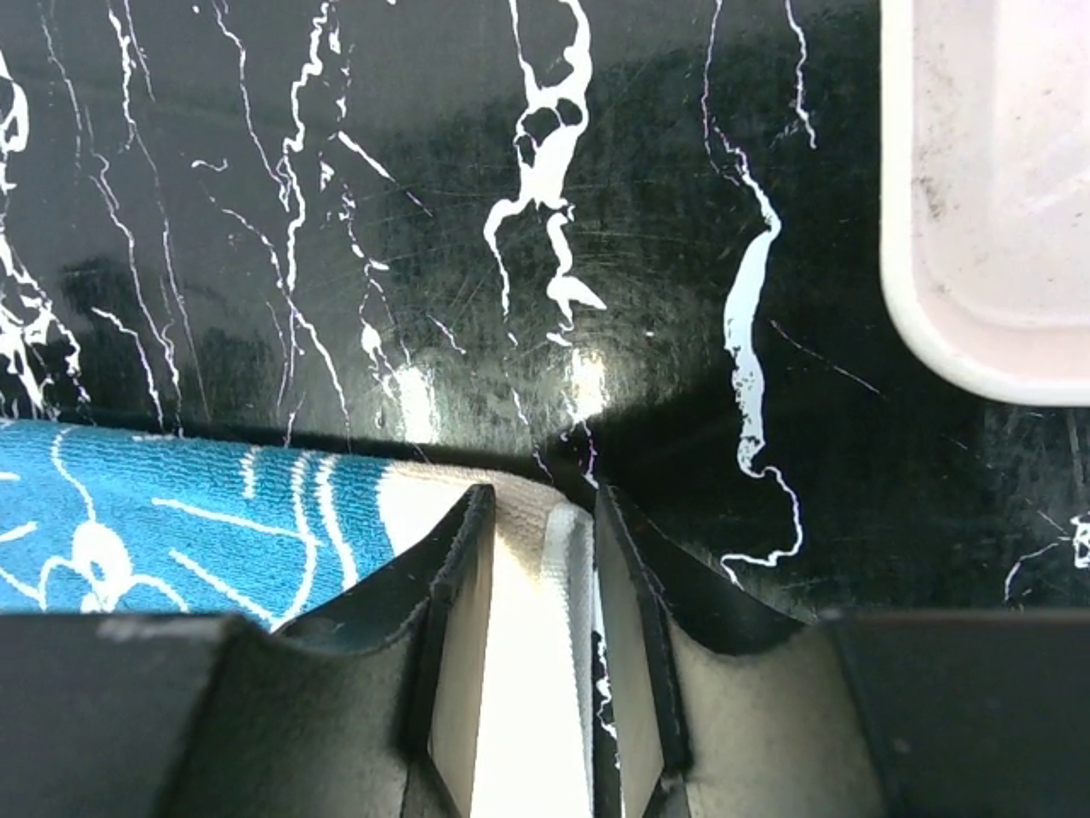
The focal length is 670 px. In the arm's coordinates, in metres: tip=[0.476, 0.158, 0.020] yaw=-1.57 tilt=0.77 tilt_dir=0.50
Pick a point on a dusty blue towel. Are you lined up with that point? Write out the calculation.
Dusty blue towel: pixel (120, 520)
Where the gripper would land if lowered vertically: (543, 503)
Error right in the image ≈ -0.155 m
Error up in the image ≈ -0.028 m
Image right, in the arm's axes = (cos(yaw), sin(yaw)) = (cos(-1.57), sin(-1.57)) = (0.001, -1.000)
Image up, in the arm's axes = (-sin(yaw), cos(yaw)) = (1.000, 0.001)
Move = error right * image right + error up * image up = -0.155 * (0.001, -1.000) + (-0.028) * (1.000, 0.001) = (-0.028, 0.155) m
New position = tip + move = (0.476, 0.158) + (-0.028, 0.155) = (0.448, 0.313) m
Distance to move = sqrt((-0.028)^2 + 0.155^2) = 0.158 m
Lined up (within 0.02 m)? 0.158 >= 0.02, so no
